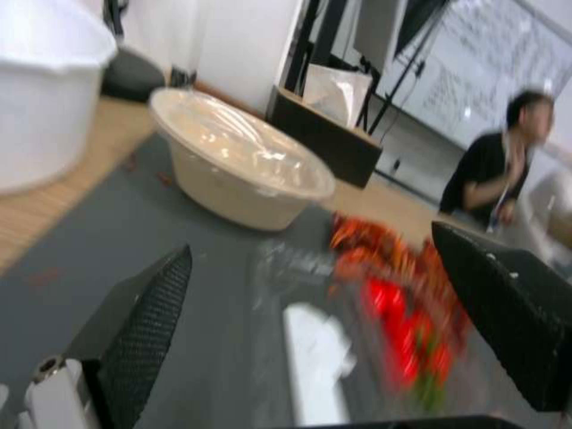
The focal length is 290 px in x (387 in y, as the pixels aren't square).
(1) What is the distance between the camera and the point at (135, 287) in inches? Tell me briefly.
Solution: It's about 3.5 inches away.
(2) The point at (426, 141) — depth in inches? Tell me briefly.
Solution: The depth is 110.5 inches.
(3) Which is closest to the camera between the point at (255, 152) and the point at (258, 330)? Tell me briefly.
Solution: The nearer one is the point at (258, 330).
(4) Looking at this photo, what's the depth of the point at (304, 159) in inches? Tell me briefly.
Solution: 17.2 inches or so.
